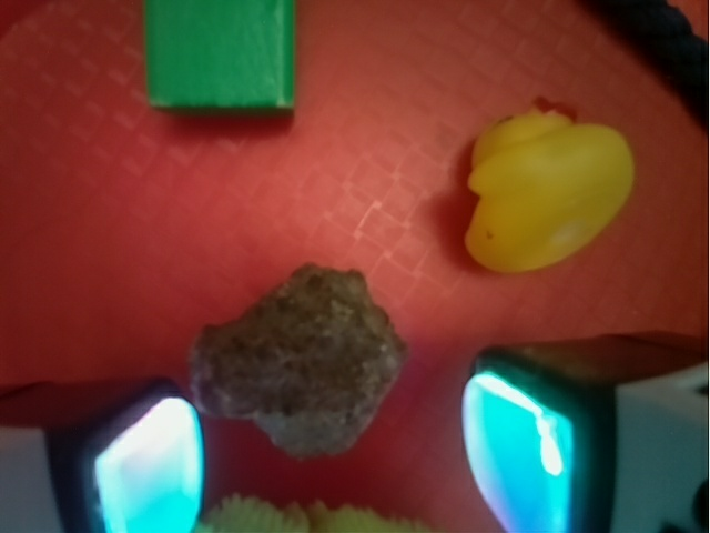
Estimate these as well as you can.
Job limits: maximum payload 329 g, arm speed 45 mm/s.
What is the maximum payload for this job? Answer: 329 g
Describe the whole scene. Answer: A rough brown-grey rock lies on a red textured surface, with a green block at the top left and a yellow toy duck at the upper right. Two gripper fingers with glowing blue-green tips reach in from the lower corners. A fuzzy-looking yellow item shows at the bottom edge, and something dark and rope-like crosses the top right corner.
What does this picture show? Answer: A gripper with two glowing fingertips is above a red surface holding a rock, a green block, a yellow toy duck and a few partly visible items.
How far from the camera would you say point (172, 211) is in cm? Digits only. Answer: 8.1
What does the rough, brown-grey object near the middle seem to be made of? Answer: Stone
